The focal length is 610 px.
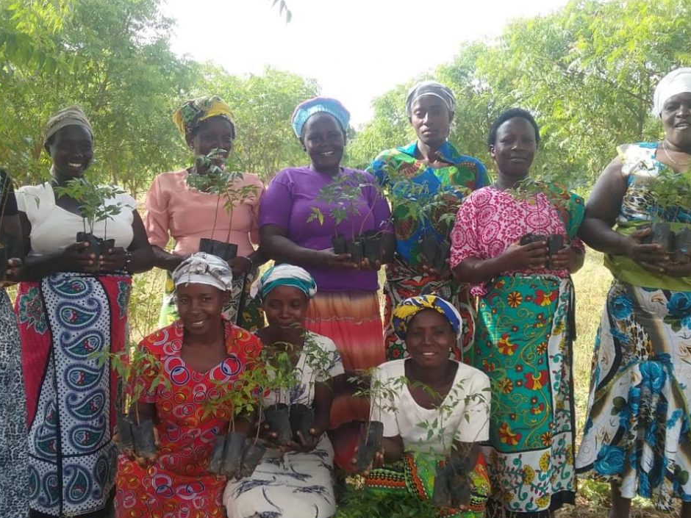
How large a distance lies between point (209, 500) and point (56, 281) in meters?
1.24

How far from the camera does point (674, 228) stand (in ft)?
9.25

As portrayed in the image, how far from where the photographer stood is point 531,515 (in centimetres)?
295

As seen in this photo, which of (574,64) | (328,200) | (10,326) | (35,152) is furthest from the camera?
(574,64)

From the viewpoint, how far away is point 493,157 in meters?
3.19

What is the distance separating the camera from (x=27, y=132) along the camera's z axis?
22.0ft

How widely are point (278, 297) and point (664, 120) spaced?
1.99m

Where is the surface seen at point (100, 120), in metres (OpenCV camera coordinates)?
(-4.17, -2.36, 10.32)

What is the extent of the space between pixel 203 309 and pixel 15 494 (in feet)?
3.66

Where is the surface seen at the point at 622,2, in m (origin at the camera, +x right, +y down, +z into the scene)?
(4.50, -4.18, 10.33)

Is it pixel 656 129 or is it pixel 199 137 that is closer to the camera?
pixel 199 137

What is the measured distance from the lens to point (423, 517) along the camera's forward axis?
2613 millimetres

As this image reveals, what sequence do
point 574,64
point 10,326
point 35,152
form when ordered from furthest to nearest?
point 574,64 → point 35,152 → point 10,326

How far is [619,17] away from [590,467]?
9.17 metres

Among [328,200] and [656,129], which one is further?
[656,129]

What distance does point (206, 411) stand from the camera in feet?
8.65

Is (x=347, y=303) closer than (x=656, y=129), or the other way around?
(x=347, y=303)

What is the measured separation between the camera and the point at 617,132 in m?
10.9

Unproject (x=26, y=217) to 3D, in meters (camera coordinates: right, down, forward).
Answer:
(-1.53, -0.20, 2.89)

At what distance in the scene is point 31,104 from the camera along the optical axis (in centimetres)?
809

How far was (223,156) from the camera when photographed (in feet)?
10.7

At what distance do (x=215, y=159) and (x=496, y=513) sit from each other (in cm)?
228

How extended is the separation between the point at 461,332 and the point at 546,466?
0.75 metres
